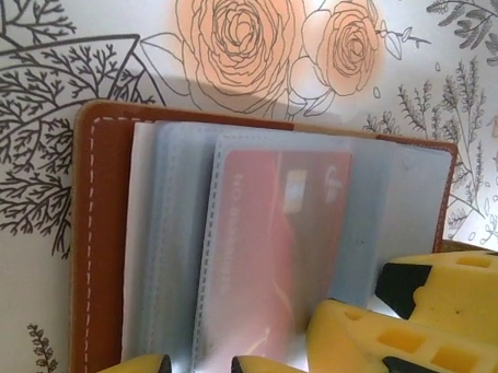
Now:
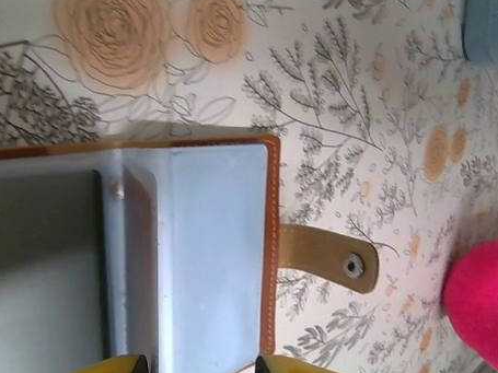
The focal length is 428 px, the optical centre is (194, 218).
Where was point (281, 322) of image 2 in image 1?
out of view
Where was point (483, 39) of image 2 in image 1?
out of view
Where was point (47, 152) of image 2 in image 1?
moved
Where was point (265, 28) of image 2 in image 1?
[398, 62]
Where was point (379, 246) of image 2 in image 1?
hidden
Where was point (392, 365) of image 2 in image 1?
out of view
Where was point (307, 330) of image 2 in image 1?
out of view
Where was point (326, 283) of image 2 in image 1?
hidden
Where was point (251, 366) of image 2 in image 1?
out of view
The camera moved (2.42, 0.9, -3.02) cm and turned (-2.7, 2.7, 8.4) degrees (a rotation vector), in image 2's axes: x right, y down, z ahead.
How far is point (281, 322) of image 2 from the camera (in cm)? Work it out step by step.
In image 1: out of view, so can't triangulate
Depth ≈ 21.7 cm
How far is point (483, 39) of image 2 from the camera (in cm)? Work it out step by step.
In image 1: out of view, so can't triangulate
Depth ≈ 28.4 cm
